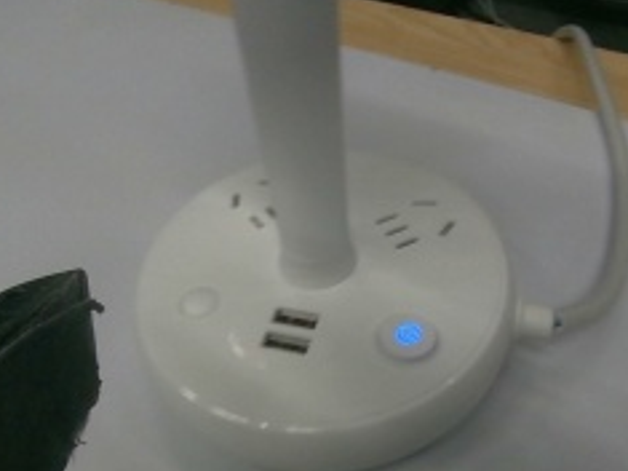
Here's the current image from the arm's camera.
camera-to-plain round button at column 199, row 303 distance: 17.3cm
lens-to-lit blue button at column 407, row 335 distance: 15.7cm
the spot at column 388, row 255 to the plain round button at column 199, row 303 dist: 6.0cm
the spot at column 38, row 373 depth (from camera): 7.1cm
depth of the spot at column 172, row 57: 34.7cm
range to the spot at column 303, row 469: 15.0cm
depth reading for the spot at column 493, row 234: 18.4cm
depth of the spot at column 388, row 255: 18.0cm
